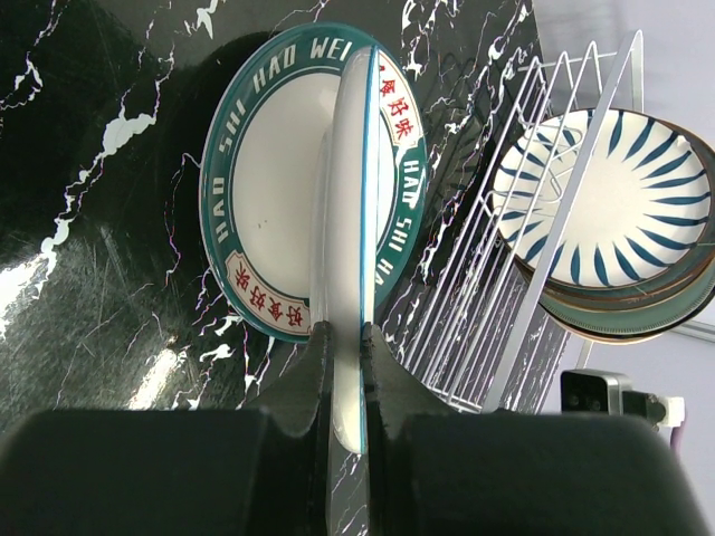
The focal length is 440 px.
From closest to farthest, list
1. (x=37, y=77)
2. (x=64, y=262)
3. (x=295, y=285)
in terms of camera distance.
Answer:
(x=37, y=77)
(x=64, y=262)
(x=295, y=285)

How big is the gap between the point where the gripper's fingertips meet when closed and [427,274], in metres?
0.300

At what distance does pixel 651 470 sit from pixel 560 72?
0.611 meters

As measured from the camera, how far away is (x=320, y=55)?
0.243 metres

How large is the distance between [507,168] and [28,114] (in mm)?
420

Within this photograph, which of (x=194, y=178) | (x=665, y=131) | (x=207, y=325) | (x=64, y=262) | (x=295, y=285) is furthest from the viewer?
(x=665, y=131)

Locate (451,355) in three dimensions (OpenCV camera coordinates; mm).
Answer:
(113, 102, 531)

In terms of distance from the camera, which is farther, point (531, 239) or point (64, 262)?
point (531, 239)

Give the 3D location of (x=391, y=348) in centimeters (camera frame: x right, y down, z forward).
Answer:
(0.8, 1.9, 11.1)

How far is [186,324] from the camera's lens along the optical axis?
0.808ft

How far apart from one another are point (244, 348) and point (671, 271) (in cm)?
37.9

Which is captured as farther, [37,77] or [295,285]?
[295,285]

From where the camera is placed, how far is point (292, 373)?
0.094m

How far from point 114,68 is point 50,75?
2.5cm

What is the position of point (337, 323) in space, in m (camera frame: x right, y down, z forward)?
(-0.007, 0.016, 0.138)

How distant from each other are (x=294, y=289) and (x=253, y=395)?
211 millimetres

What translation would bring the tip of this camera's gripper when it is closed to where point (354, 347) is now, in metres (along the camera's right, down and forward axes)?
(0.000, 0.005, -0.010)

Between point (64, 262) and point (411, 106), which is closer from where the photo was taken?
point (64, 262)

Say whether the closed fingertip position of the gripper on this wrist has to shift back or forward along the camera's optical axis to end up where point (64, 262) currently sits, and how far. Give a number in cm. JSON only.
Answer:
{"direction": "forward", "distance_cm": 4.3}

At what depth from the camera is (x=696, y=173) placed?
1.354ft

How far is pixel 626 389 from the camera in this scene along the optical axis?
293 millimetres

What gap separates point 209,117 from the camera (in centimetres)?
22.8

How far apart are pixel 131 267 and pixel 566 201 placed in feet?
1.067

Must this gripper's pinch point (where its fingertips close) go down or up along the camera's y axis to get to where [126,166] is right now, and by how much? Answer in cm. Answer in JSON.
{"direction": "up", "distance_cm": 6.9}

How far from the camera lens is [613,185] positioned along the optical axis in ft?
1.438

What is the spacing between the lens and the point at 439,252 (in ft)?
1.470

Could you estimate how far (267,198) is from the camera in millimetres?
258
